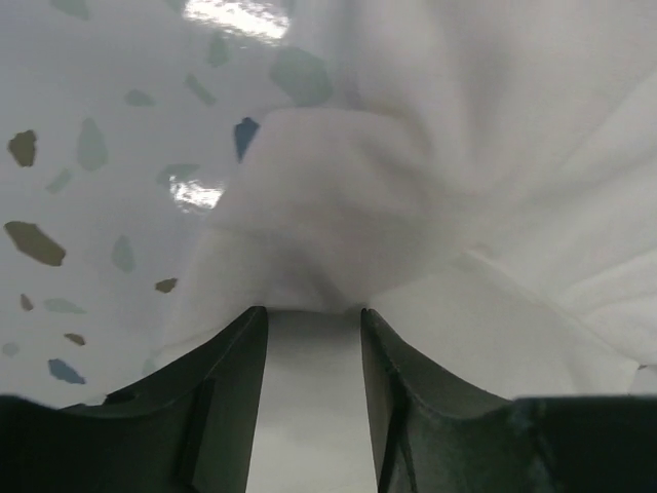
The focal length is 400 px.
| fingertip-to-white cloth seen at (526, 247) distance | 8 centimeters |
